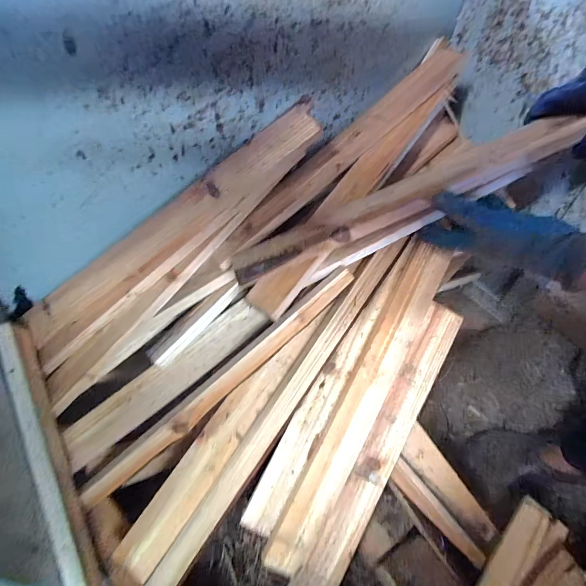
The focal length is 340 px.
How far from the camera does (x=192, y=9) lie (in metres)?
0.371

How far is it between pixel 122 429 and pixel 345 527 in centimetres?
31.6

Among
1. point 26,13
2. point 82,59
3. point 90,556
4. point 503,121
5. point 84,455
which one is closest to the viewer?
point 26,13

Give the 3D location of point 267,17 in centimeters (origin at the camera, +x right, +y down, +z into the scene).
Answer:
(-3.0, -33.6, 41.6)

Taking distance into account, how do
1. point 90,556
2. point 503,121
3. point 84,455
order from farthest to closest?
point 503,121 > point 84,455 > point 90,556

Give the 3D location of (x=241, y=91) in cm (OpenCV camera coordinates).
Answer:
(-6.9, -26.8, 45.4)

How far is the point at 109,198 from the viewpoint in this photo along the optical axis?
1.482ft

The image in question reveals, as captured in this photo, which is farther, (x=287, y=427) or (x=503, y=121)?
(x=503, y=121)

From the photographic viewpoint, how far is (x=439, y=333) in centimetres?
47.7

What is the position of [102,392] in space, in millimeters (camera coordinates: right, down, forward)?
(-313, 163, 562)

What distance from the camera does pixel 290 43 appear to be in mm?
450

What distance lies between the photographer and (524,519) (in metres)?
0.444

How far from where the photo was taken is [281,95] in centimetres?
48.7

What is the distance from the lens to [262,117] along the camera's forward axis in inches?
19.51

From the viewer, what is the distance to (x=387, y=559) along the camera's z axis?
470 mm

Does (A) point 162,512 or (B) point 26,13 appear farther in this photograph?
(A) point 162,512

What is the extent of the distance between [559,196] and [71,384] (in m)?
0.750

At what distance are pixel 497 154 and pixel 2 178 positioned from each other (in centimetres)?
56.3

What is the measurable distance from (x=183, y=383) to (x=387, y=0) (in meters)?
0.603

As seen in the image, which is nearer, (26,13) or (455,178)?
(26,13)

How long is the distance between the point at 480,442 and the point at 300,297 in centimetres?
45.5

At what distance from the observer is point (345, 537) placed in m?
0.433

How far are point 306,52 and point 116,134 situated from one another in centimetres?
27.4
